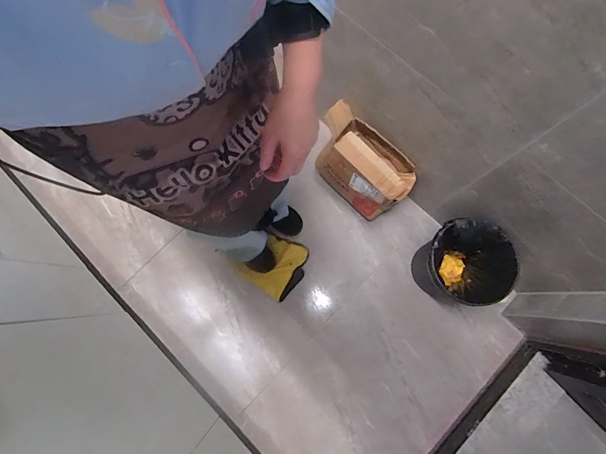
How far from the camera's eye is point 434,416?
1004 millimetres

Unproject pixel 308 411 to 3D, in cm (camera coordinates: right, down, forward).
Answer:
(1.8, 57.8, 102.5)

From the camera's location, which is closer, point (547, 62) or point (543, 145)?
point (547, 62)

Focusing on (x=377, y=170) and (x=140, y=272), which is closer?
(x=377, y=170)

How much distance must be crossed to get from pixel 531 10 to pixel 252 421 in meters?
1.18

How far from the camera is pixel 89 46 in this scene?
0.19 metres

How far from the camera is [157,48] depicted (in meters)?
0.21

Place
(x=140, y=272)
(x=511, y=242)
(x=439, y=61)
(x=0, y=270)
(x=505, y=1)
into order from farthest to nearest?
(x=140, y=272), (x=511, y=242), (x=0, y=270), (x=439, y=61), (x=505, y=1)

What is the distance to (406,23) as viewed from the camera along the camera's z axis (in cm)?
63.7

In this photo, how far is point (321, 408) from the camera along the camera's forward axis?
40.41 inches

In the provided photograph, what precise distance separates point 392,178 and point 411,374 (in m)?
0.63

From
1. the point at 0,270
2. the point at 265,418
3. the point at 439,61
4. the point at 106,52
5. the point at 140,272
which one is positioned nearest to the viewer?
the point at 106,52

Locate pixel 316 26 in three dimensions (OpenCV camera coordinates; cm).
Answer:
(1.4, -20.8, 33.9)

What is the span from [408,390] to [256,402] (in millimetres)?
486

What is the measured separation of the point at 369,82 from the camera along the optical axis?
839 millimetres

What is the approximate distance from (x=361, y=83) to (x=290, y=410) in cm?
98.8

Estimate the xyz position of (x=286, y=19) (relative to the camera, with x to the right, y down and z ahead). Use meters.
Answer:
(-0.017, -0.216, 0.340)

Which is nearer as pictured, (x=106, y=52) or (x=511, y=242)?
(x=106, y=52)

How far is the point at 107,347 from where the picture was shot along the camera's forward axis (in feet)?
2.73

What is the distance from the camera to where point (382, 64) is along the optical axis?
2.520ft

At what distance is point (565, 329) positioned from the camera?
0.89 metres

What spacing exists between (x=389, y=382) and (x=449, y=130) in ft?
2.55

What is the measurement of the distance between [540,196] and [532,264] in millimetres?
264
